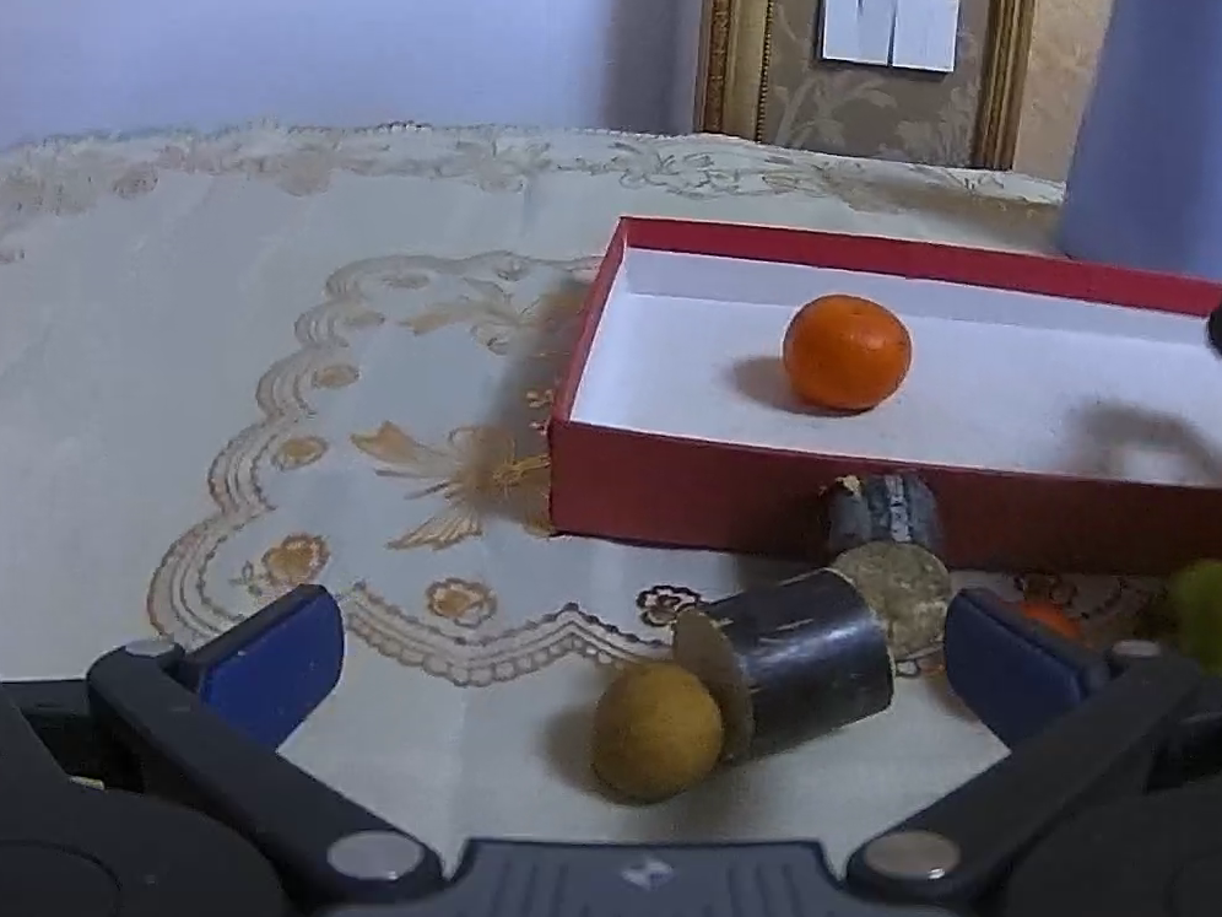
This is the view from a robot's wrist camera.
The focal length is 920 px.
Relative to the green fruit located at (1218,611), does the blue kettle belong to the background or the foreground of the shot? The background
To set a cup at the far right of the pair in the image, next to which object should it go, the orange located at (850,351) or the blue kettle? The blue kettle
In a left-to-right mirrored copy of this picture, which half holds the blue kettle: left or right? Left
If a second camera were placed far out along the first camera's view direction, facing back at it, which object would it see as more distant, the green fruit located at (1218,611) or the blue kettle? The green fruit
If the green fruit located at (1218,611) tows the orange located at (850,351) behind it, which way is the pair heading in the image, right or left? Right
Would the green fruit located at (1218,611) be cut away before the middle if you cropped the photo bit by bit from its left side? No
